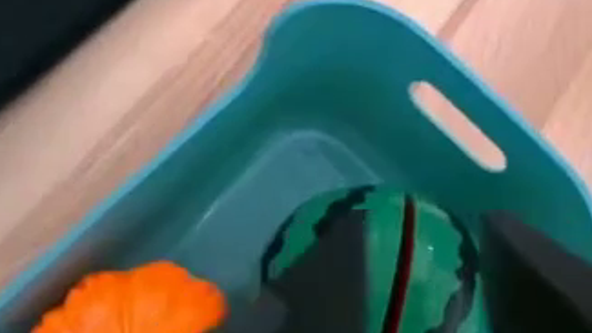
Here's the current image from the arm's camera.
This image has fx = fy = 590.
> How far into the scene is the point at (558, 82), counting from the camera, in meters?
Somewhere near 0.211 m.
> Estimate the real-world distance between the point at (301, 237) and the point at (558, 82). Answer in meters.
Around 0.131 m, point to point.
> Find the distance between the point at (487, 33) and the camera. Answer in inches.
It's 8.4 in away.
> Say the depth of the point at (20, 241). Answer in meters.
Estimated at 0.178 m.
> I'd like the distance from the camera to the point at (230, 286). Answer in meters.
It's 0.178 m away.
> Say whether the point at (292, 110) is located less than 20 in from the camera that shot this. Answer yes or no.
yes
